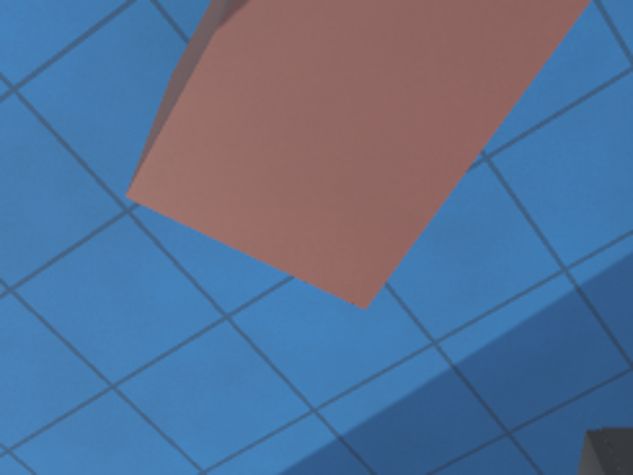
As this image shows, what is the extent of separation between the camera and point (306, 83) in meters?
0.121

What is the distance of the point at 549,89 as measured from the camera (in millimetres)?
178

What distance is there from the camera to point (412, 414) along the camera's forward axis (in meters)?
0.223

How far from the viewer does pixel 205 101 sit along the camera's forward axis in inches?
4.80

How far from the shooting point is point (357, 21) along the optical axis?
11.6 cm

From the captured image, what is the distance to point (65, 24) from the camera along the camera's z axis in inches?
6.63

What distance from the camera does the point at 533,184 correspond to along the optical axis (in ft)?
0.622

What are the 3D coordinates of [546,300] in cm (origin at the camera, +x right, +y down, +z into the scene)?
(5.4, 1.5, 20.6)

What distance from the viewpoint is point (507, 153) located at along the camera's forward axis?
0.185 metres

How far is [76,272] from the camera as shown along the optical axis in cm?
19.9
